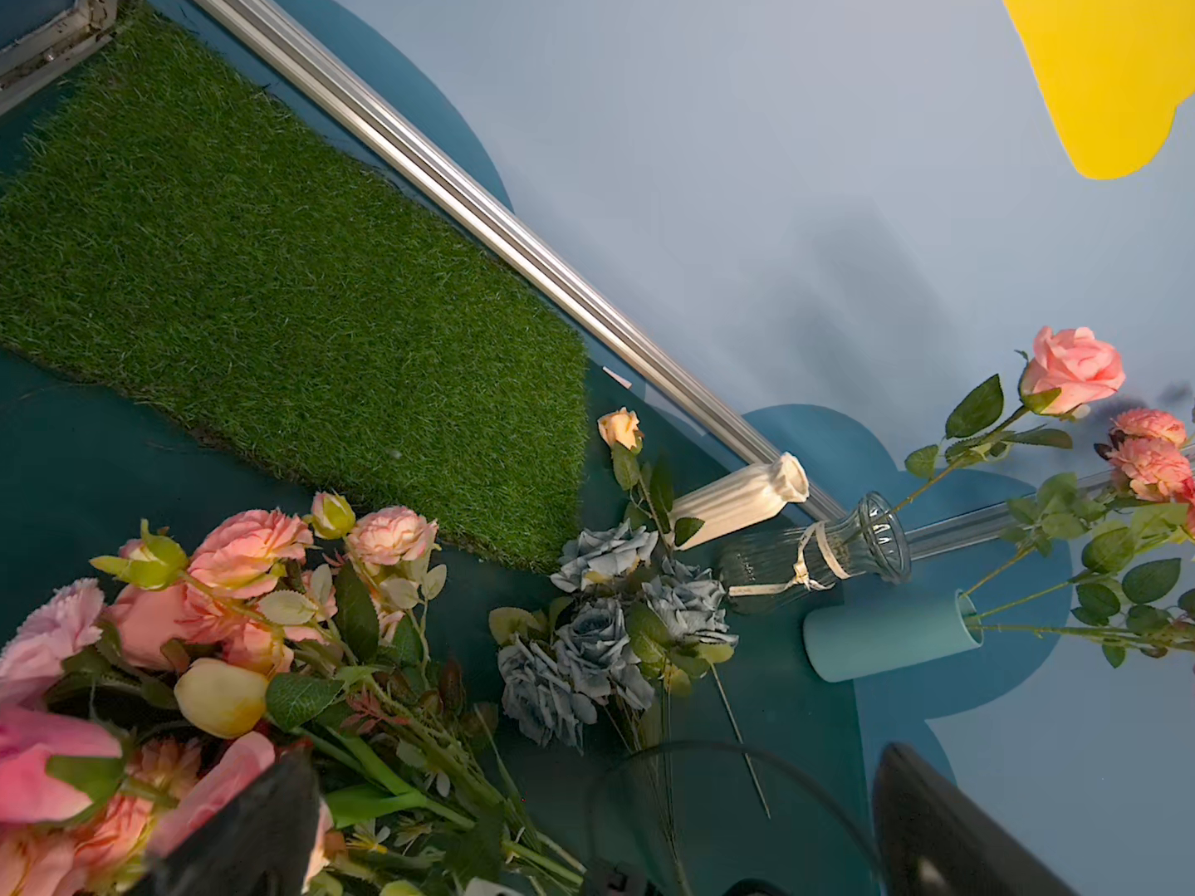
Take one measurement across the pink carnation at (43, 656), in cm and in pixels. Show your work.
True size ≈ 2.5 cm
Opposite edges: (17, 631), (62, 674)
Size in the image = √((62 − 17)² + (674 − 631)²) = 62 px
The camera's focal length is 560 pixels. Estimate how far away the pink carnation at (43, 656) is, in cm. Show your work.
Depth = focal length × true size ÷ size in the image = 560 × 2.5 ÷ 62 = 22.6 cm
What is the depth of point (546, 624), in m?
0.488
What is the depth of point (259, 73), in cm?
48.0
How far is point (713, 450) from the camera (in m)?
0.791
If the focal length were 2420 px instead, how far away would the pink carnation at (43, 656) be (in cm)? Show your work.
Depth = focal length × true size ÷ size in the image = 2420 × 2.5 ÷ 62 = 97.6 cm
